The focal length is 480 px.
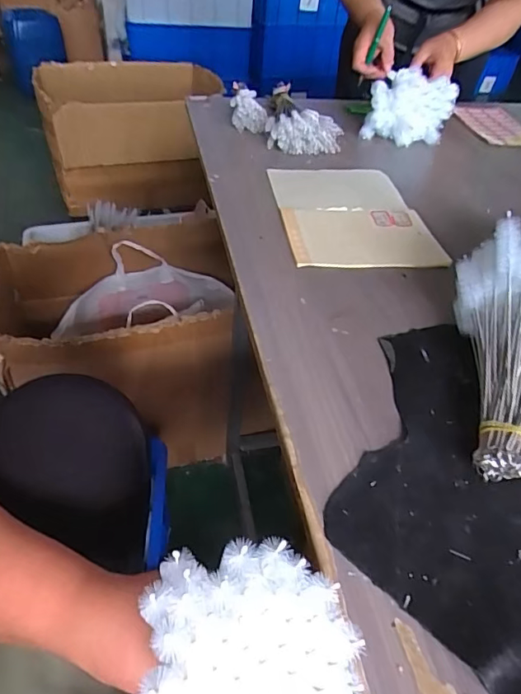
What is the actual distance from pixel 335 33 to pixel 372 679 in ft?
9.23

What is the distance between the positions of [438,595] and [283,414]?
0.16 meters

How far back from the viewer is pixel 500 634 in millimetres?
274

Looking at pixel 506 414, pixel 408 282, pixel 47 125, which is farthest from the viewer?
pixel 47 125

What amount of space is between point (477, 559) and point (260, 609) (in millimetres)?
160

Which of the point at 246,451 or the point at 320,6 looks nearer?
the point at 246,451

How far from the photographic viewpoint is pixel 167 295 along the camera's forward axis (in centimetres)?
105.4

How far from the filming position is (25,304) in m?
1.00

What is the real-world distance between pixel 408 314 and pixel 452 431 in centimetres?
14.6

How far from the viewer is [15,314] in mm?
1004

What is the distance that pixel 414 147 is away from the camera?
0.83 metres

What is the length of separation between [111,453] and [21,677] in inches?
6.23

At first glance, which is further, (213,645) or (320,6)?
(320,6)

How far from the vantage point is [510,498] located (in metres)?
0.34

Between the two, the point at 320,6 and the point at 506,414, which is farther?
the point at 320,6

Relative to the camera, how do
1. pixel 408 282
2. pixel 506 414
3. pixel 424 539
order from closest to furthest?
pixel 424 539, pixel 506 414, pixel 408 282

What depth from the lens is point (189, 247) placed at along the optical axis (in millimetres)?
1063

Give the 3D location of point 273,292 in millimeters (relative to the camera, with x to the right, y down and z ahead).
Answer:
(13, -57, 496)

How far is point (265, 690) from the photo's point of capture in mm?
213

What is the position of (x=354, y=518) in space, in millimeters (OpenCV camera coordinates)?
(64, 115, 322)

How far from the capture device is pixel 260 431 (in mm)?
1084

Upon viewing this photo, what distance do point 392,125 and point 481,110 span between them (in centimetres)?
34.2

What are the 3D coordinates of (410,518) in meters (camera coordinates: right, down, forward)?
(0.101, 0.116, 0.323)
